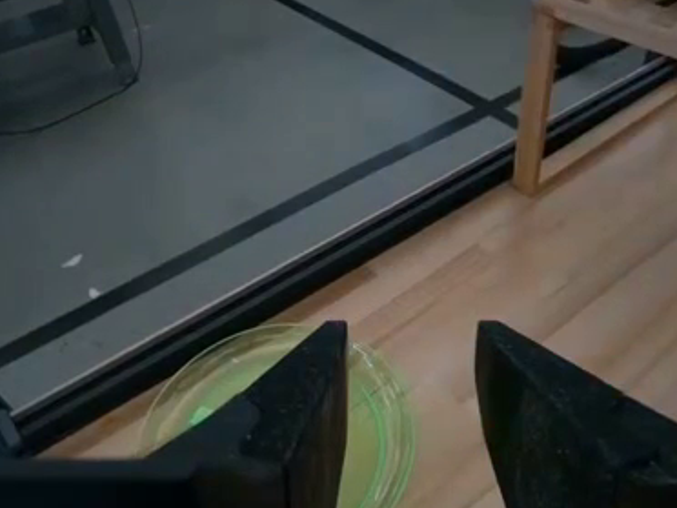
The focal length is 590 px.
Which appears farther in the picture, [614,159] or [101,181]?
[101,181]

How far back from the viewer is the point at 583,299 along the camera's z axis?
0.394m

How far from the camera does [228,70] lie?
2.651 metres

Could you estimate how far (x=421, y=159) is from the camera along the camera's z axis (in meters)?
1.994

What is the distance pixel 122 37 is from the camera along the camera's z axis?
2.724 meters

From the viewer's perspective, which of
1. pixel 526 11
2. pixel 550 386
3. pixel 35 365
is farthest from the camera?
pixel 526 11

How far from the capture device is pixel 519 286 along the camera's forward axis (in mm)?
410

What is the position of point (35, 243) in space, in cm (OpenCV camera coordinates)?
(-95.1, -3.5, 189.3)

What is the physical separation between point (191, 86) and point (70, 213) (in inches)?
34.21

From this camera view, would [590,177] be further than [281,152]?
No

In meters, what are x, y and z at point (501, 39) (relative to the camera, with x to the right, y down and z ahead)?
(0.739, -0.973, 2.624)

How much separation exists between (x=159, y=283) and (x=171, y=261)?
87 millimetres

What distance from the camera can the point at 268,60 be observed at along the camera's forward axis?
2.677m

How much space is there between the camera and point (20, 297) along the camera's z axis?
1.718 m

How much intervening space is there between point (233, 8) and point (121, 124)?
3.821 ft

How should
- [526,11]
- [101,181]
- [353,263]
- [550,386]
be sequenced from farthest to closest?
[526,11] > [101,181] > [353,263] > [550,386]

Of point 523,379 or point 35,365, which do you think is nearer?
point 523,379

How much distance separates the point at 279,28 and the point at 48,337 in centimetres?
194.5

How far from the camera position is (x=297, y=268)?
0.423 meters

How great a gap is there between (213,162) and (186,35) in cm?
118.8

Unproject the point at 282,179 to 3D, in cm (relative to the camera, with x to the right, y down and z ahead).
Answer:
(-18.5, -25.2, 200.3)

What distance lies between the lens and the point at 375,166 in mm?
1998

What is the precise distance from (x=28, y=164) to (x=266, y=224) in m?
1.035
